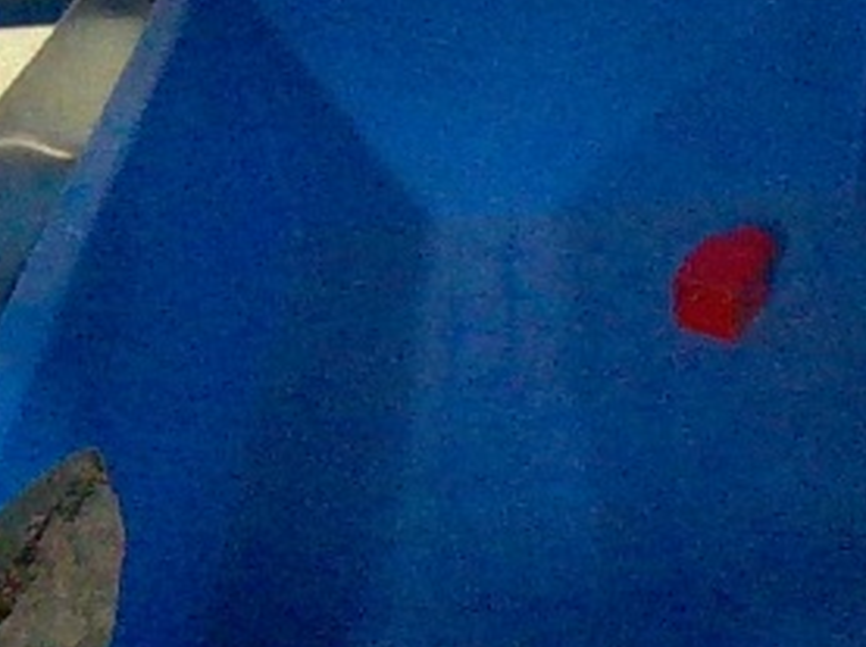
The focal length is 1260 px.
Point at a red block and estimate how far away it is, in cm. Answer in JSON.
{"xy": [723, 279], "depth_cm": 58.6}
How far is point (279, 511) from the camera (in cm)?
53.8
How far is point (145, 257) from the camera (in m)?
0.46
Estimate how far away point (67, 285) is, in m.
0.39
